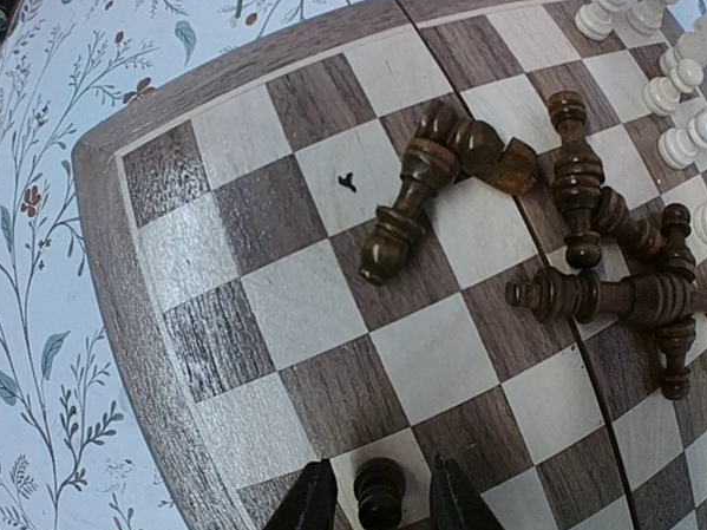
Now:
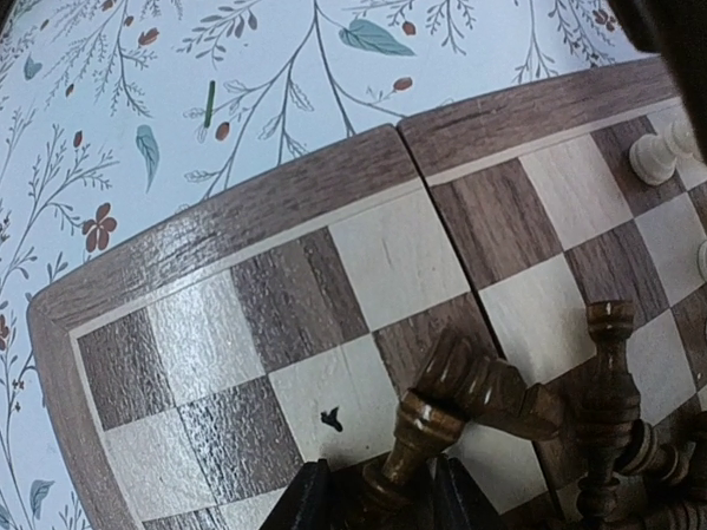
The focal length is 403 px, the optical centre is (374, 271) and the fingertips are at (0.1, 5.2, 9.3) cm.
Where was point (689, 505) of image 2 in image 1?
[675, 278]
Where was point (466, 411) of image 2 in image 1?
[457, 151]
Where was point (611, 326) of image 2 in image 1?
[567, 109]
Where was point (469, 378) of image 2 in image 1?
[454, 128]
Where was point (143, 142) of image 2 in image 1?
[181, 32]
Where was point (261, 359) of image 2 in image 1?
[289, 142]
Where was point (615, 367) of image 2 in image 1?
[575, 138]
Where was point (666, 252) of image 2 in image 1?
[613, 86]
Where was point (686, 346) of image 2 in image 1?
[643, 156]
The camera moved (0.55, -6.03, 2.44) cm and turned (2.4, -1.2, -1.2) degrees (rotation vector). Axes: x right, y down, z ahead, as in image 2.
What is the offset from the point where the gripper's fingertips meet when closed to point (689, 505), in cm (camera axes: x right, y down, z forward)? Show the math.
In image 1: (675, 278)
Lens distortion: too large to triangulate
Estimated depth ≈ 7.8 cm
Right of the camera ≈ 9.1 cm
Down from the camera ≈ 6.8 cm
Offset = (right, down, depth) - fingertips = (9.1, 6.8, 7.8) - (0.1, 5.2, 9.3) = (9.0, 1.6, -1.5) cm
Would the fingertips close on that exact spot? no
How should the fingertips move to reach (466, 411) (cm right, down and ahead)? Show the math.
In image 1: (457, 151)
Lens distortion: small
Corrected for the turn = (457, 151) rotated by (-2.4, 1.2, 1.2) degrees = (467, 170)
Parallax in y = 170 - 411 = -241 px
Pixels from centre = 170 - 271 = -101 px
Depth = (focal length · move down - pixels from centre · move ahead) / parallax = (403 · (-6.03) - (-101) · 2.44) / (-241) = (-2430.09 - (-246.44)) / (-241) = -2183.65 / (-241) = 9.1 cm
Right of the camera ≈ 2.2 cm
Down from the camera ≈ 3.3 cm
Offset = (right, down, depth) - fingertips = (2.2, 3.3, 9.1) - (0.1, 5.2, 9.3) = (2.1, -1.9, -0.2) cm
Would the fingertips close on that exact spot? maybe
